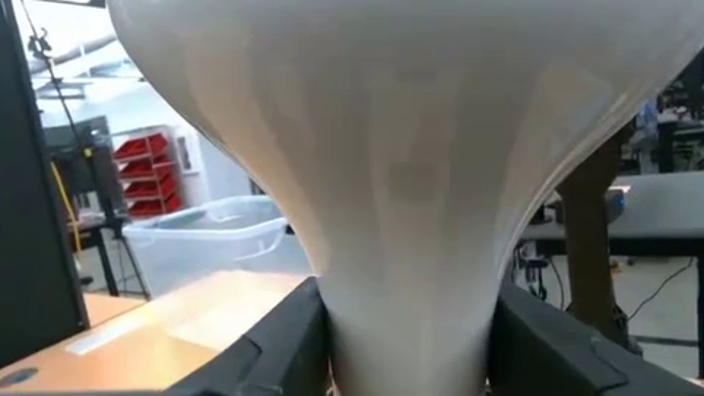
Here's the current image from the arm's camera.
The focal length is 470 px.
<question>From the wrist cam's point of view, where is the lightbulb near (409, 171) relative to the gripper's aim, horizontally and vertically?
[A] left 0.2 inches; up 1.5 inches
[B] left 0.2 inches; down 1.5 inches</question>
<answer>[A] left 0.2 inches; up 1.5 inches</answer>
